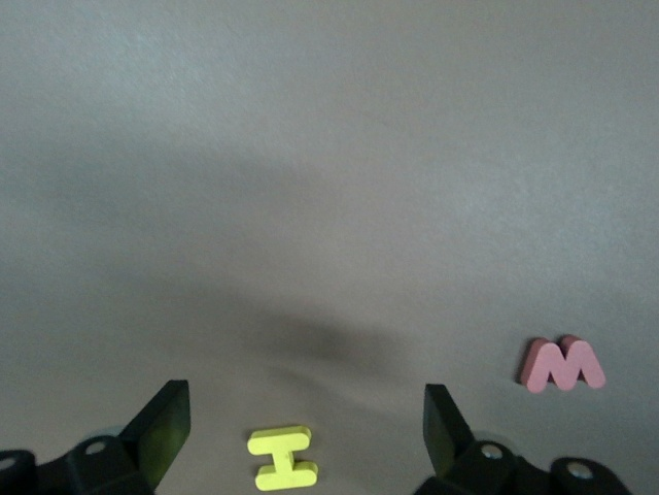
Query: What move in the plane normal to the approach direction makes the tool tip face the yellow H-shaped letter head-on? [millimetres]
Result: 17 mm left and 36 mm down
Query: Find the depth of the yellow H-shaped letter. [millimetres]
Result: 199 mm
